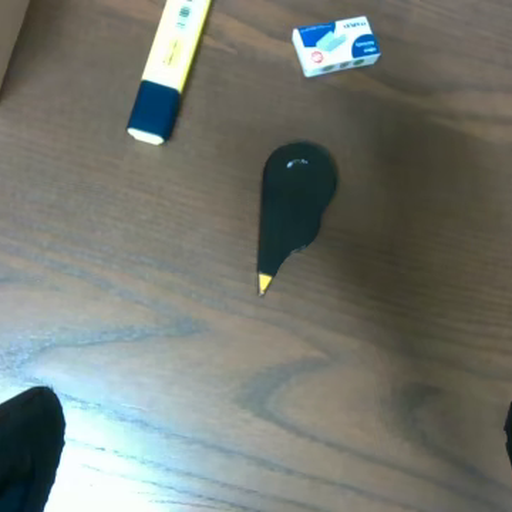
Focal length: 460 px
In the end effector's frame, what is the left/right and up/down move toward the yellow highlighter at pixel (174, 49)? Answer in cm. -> Left 6.6 cm, then up 6.9 cm.
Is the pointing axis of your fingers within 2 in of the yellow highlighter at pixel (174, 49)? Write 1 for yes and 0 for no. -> 0
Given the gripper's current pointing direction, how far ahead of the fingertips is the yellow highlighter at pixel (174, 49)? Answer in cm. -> ~24.0 cm.
